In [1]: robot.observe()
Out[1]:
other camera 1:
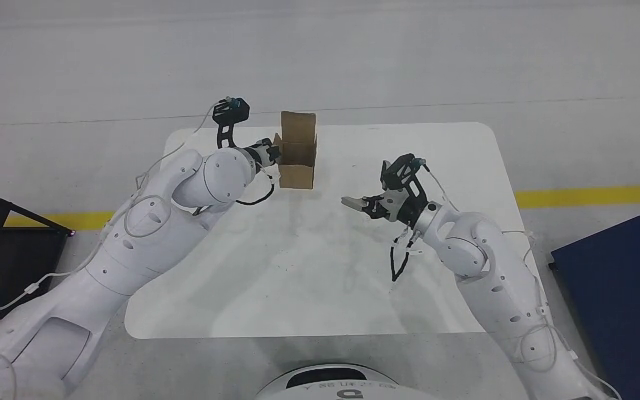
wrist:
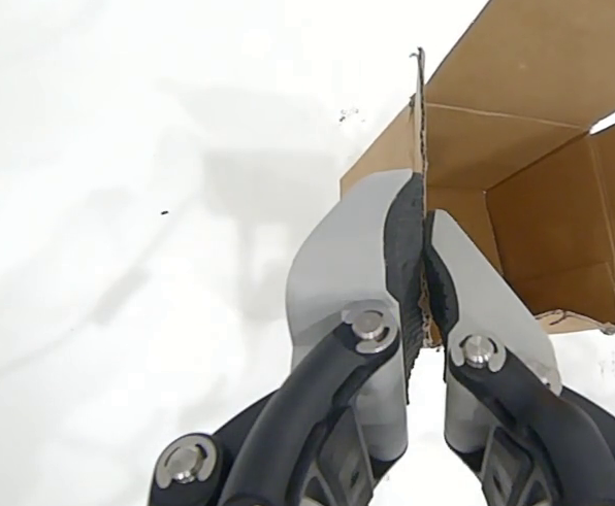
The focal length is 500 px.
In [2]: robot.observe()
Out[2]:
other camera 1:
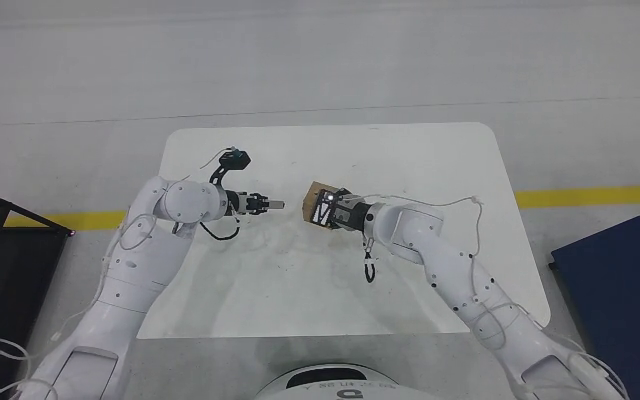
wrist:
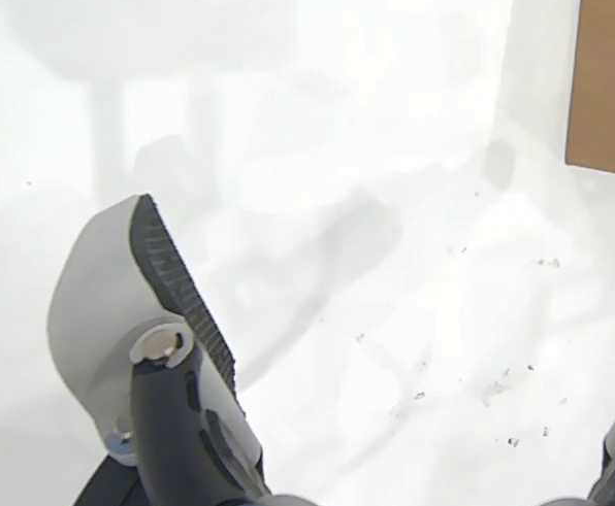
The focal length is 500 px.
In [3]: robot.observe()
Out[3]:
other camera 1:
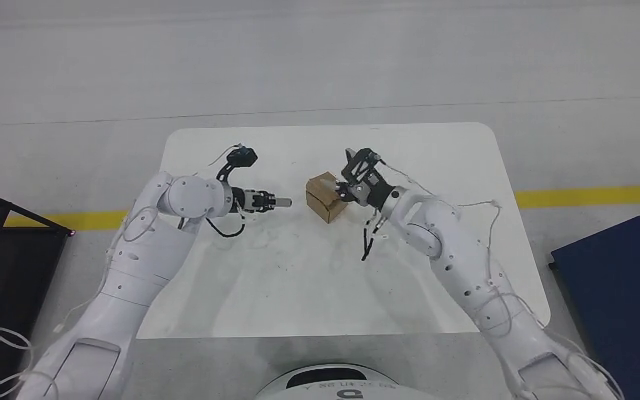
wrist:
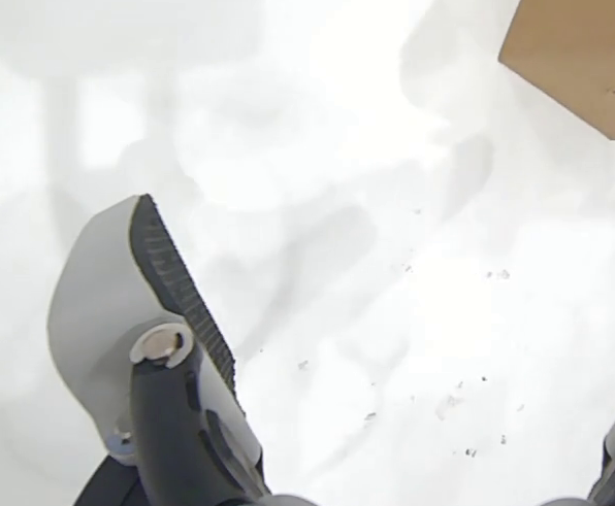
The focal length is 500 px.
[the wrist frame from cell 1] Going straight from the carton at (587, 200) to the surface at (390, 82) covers 16.2cm.
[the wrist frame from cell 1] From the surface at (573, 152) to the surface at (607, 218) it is 3.1cm.
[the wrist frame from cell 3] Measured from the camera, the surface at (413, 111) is 17.4cm away.
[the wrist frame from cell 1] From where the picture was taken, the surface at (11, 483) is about 27.3cm away.
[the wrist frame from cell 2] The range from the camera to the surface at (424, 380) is 20.2cm.
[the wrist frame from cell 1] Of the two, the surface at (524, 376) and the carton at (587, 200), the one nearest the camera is the surface at (524, 376).
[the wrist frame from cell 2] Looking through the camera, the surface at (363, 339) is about 18.9cm away.
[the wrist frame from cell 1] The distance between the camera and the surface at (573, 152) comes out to 17.8cm.
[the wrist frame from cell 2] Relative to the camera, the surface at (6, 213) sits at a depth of 14.9cm.
